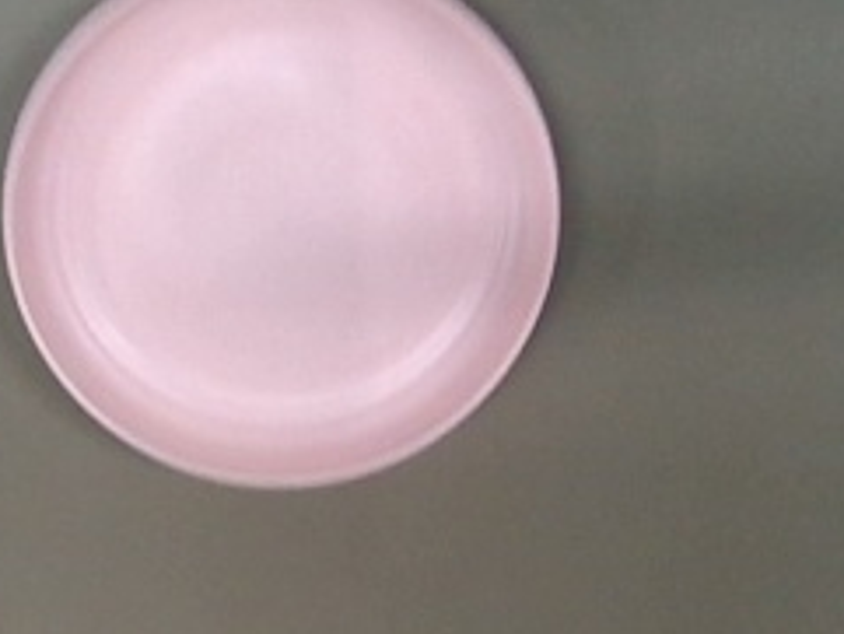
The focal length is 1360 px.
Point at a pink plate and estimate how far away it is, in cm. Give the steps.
Location: (281, 211)
Edges: (1, 215), (562, 215)
Apparent span = 562 - 1 = 561 px
True span: about 20.2 cm
Depth = focal length * true span / apparent span = 1360 * 20.2 / 561 = 49.0 cm
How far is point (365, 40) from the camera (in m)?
0.48
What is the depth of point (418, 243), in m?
0.51
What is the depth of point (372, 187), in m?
0.50
